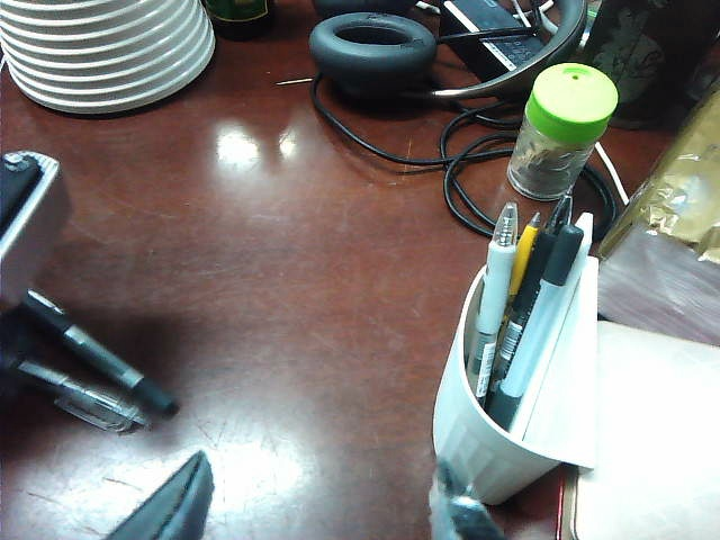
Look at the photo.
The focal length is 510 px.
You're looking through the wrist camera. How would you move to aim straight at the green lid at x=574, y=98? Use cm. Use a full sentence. You point straight at the green lid at x=574, y=98 after moving 13 cm right and 1 cm up.
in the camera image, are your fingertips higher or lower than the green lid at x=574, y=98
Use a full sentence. The fingertips are lower in the camera image.
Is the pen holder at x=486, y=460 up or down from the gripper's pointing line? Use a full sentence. For pointing at the pen holder at x=486, y=460, the required vertical shift in the gripper's own frame is down.
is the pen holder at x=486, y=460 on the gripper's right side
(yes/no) yes
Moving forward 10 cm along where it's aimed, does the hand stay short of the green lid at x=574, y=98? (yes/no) yes
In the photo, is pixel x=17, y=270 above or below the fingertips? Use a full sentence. Pixel x=17, y=270 appears above the fingertips in the photo.
